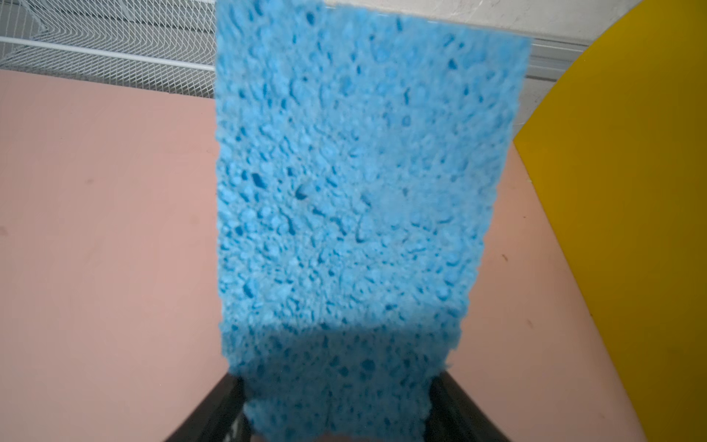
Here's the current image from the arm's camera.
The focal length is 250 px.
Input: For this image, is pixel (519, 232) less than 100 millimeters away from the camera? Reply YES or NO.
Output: NO
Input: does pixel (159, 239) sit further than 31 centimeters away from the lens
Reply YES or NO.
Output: NO
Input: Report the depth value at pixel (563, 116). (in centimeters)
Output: 15.6 centimeters
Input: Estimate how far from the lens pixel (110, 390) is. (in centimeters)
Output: 9.4 centimeters
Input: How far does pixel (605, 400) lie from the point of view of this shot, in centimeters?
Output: 10.6 centimeters
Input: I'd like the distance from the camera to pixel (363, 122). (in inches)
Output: 2.4 inches
